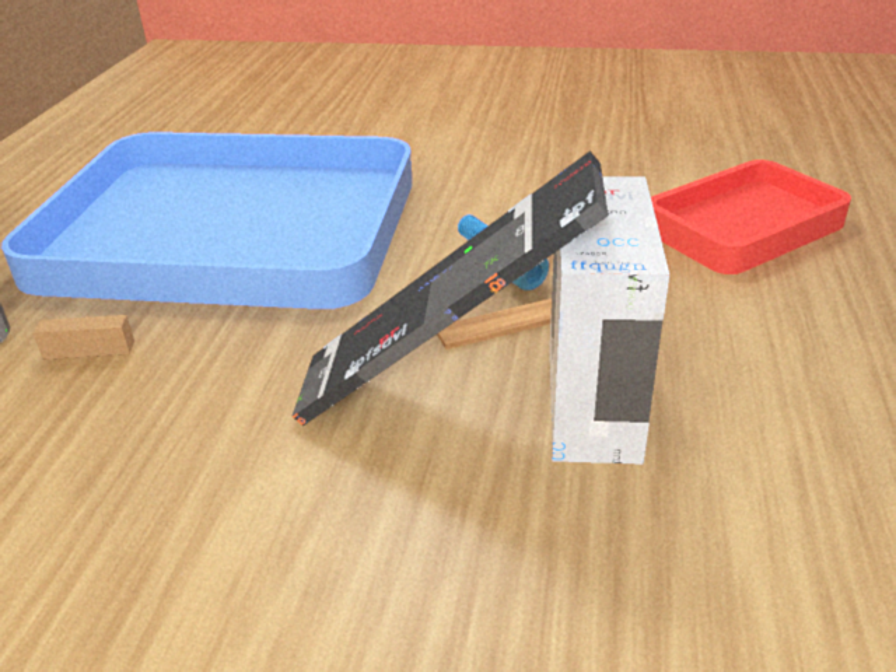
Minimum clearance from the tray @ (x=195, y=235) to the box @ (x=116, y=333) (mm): 54 millimeters
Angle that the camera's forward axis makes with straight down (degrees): 54°
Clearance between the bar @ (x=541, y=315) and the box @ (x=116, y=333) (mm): 220 millimeters
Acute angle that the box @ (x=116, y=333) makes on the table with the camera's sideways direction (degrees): 4°
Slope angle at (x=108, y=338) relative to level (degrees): 90°
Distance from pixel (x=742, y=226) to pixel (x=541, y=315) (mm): 218 millimeters
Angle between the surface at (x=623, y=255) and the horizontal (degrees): 0°
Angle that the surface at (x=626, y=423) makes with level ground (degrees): 90°
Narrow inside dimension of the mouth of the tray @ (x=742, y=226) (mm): 90 millimeters
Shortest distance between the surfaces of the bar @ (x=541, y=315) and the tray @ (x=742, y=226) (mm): 129 millimeters
